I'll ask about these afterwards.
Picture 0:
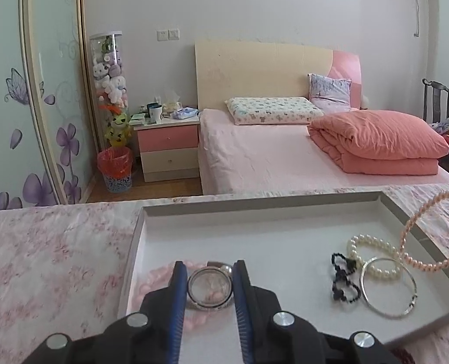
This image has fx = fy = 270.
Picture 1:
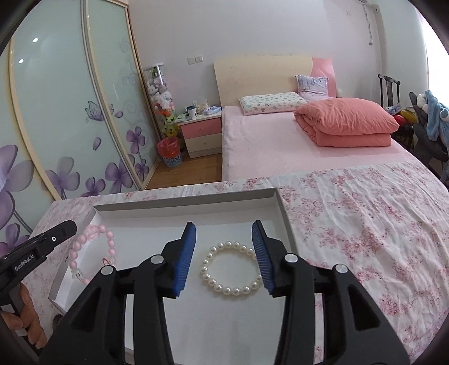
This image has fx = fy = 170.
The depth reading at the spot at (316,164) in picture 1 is 81.0 cm.
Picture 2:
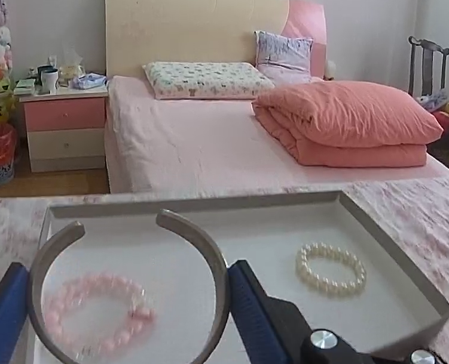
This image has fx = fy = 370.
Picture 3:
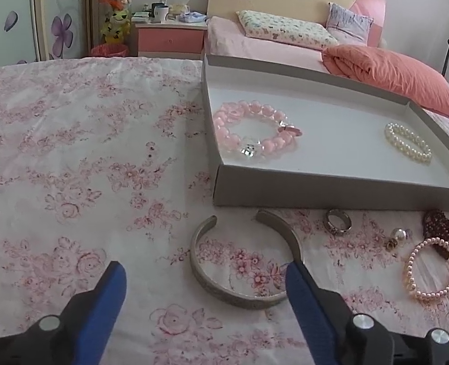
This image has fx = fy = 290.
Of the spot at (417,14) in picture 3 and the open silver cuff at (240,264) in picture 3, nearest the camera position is the open silver cuff at (240,264) in picture 3.
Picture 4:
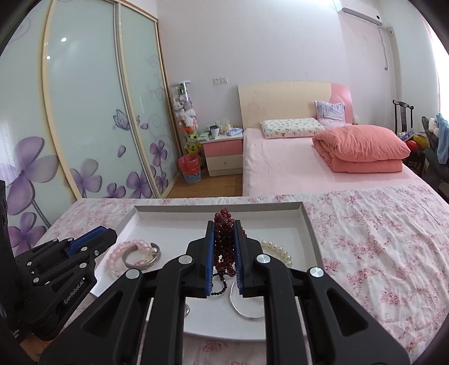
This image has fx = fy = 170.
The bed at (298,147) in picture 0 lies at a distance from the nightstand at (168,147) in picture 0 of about 93.8 cm.
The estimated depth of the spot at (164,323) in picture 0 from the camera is 7.4 cm.
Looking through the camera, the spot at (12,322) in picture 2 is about 8.3 cm away.
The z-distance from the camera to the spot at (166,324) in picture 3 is 12.7 cm.
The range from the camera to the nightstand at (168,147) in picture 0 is 189.2 cm.
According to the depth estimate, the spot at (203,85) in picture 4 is 188.2 cm from the camera.
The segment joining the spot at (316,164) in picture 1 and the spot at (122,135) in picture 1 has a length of 155.5 cm.
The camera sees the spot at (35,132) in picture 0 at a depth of 114.3 cm.
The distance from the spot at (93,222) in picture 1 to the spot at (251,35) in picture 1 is 216.2 cm.
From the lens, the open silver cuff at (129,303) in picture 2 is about 26.8 cm away.
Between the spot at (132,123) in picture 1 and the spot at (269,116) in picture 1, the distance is 134.9 cm.
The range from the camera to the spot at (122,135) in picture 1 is 135.3 cm.
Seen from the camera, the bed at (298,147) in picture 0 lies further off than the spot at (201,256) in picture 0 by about 114.7 cm.
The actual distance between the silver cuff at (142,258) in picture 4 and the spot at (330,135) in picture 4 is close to 121.6 cm.
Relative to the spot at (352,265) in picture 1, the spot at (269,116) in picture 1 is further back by 129.0 cm.
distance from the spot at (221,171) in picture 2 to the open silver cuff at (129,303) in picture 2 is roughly 93.0 cm
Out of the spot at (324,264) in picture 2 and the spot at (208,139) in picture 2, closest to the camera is the spot at (324,264) in picture 2.
